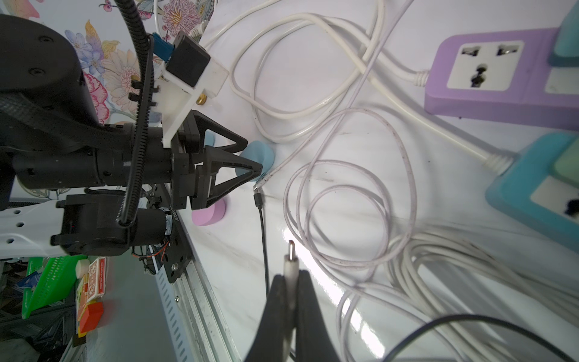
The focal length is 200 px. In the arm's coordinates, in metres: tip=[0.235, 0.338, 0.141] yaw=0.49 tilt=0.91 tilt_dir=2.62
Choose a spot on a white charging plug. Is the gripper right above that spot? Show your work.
White charging plug: at (289, 260)
Spot straight below the gripper: (351, 263)
Gap right in the image: about 0.009 m, ignoring height (the point only appears left of the landing spot because of the viewpoint)
Gap up in the image: about 0.013 m
Image right, in the arm's axes = (cos(yaw), sin(yaw)) = (cos(0.49), sin(0.49)) = (0.882, 0.471)
Image up, in the arm's axes = (-sin(yaw), cos(yaw)) = (-0.471, 0.882)
Move = gap right * image right + gap up * image up = 0.009 * (0.882, 0.471) + 0.013 * (-0.471, 0.882) = (0.002, 0.016) m
Goal = tip + move = (0.235, 0.338) + (0.002, 0.016) = (0.237, 0.354) m
Length of the move = sqrt(0.002^2 + 0.016^2) = 0.016 m
Lined up (within 0.02 m)? 0.016 < 0.02, so yes
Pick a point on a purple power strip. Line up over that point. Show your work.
Purple power strip: at (489, 78)
Spot straight below the gripper: (351, 263)
Gap right in the image: about 0.110 m
Gap up in the image: about 0.121 m
Image right, in the arm's axes = (cos(yaw), sin(yaw)) = (cos(0.49), sin(0.49)) = (0.882, 0.471)
Image up, in the arm's axes = (-sin(yaw), cos(yaw)) = (-0.471, 0.882)
Move = gap right * image right + gap up * image up = 0.110 * (0.882, 0.471) + 0.121 * (-0.471, 0.882) = (0.040, 0.159) m
Goal = tip + move = (0.235, 0.338) + (0.040, 0.159) = (0.275, 0.497) m
Length of the move = sqrt(0.040^2 + 0.159^2) = 0.164 m
Lined up before the move (within 0.02 m)? 0.164 >= 0.02, so no
